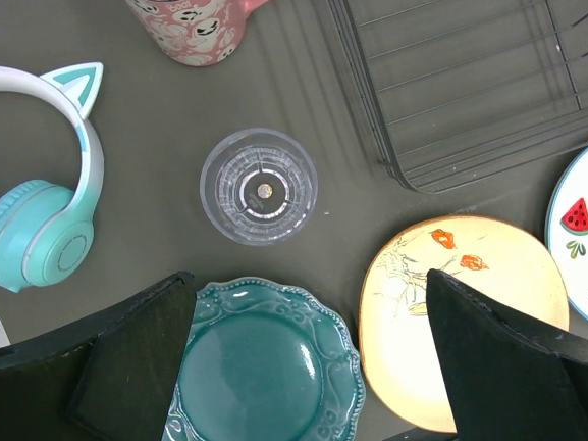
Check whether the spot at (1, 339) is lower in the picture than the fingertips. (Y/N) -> Y.
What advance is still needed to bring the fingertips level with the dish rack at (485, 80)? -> 274 mm.
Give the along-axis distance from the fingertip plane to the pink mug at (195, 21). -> 209 mm.
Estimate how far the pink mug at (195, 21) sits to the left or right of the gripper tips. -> 81 mm left.
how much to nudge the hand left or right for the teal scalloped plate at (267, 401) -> 37 mm left.
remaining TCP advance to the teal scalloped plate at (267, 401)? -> 33 mm.
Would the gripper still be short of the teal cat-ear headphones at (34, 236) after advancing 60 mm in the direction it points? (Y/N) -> Y.
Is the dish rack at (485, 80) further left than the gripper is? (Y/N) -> N.
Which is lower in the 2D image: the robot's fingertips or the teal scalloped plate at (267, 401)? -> The teal scalloped plate at (267, 401).
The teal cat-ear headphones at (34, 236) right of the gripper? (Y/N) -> N.
